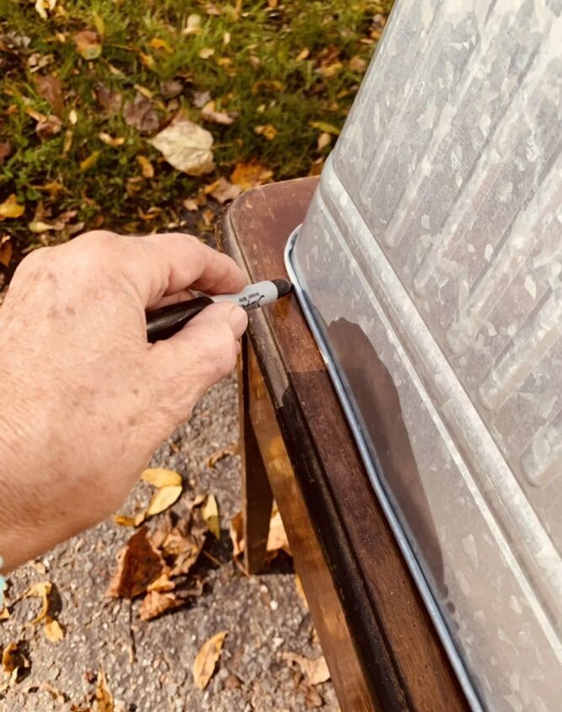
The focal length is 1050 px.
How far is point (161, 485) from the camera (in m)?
1.173
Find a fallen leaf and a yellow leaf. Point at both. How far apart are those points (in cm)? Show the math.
Fallen leaf: at (136, 567), depth ≈ 111.2 cm
Yellow leaf: at (185, 147), depth ≈ 138.4 cm
Difference in the image plane ≈ 50.3 cm
Depth difference = 138.4 − 111.2 = 27.2 cm
Distance = √(difference in the image plane² + depth difference²) = √(50.3² + 27.2²) = 57.2 cm
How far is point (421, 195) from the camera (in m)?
0.588
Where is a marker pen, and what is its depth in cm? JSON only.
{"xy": [195, 305], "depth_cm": 64.7}
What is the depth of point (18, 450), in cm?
57.6
